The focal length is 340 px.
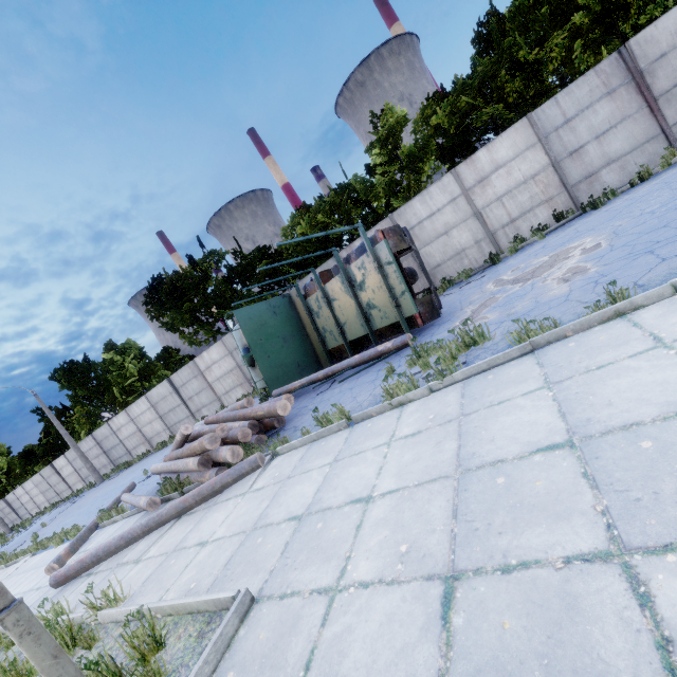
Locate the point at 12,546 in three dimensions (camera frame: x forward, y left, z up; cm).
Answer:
(2248, 2168, -1381)

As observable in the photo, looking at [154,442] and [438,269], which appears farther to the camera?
[154,442]

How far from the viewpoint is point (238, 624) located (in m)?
2.99

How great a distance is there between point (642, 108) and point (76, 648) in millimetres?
17833

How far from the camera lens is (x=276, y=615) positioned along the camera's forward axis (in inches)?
113

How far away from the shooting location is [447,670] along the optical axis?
1.79 meters

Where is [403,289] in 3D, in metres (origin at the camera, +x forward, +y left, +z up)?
(8.45, -1.62, 1.23)

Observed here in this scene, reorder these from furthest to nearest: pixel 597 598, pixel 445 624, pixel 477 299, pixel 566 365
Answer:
1. pixel 477 299
2. pixel 566 365
3. pixel 445 624
4. pixel 597 598

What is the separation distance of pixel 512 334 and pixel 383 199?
12.9 meters

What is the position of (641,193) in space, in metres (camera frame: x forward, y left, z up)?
(8.98, -8.04, 3.86)

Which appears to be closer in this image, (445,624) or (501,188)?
(445,624)

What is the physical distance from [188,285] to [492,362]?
19895mm

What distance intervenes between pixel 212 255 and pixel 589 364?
22.6 metres

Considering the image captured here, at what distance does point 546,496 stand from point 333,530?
2.05m

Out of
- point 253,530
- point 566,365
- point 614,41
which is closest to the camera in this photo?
point 566,365

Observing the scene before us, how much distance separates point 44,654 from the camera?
266cm

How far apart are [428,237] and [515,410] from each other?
37.2ft

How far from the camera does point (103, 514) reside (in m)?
10.8

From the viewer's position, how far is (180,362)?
33.8m

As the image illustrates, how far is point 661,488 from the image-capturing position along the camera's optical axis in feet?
6.52

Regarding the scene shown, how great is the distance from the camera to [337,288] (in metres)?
10.6

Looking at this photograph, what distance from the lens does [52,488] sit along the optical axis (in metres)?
33.0
